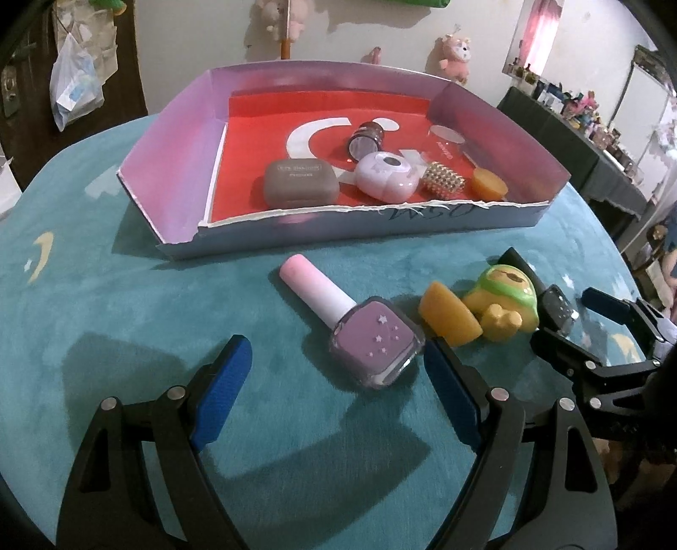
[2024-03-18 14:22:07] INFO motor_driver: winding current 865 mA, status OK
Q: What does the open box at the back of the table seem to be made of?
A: It seems to be made of cardboard, with rough cut edges along the front.
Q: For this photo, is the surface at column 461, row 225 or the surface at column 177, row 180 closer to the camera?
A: surface at column 177, row 180
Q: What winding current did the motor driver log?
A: The motor driver logged a winding current of 865 mA.
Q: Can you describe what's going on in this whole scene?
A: A black gripper with blue pads reaches over a table covered in blue cloth, with a nail polish bottle lying between its fingers. Other small items, including a yellow and green figure, lie to the right, and a box behind them holds several more. The background shows a room with plush toys on the wall and a crowded dark table.
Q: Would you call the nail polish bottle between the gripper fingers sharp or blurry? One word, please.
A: Sharp
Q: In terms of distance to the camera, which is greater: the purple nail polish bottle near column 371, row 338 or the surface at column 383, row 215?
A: surface at column 383, row 215
